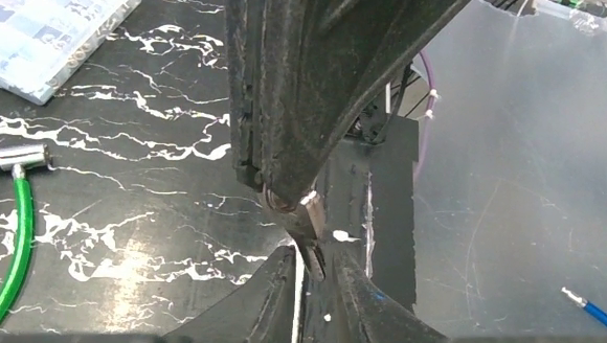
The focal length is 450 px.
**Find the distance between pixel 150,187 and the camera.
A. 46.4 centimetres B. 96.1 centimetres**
A

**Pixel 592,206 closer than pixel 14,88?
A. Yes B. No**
B

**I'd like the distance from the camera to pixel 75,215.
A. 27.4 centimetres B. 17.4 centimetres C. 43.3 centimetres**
C

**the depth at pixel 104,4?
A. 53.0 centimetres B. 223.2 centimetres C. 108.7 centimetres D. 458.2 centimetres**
A

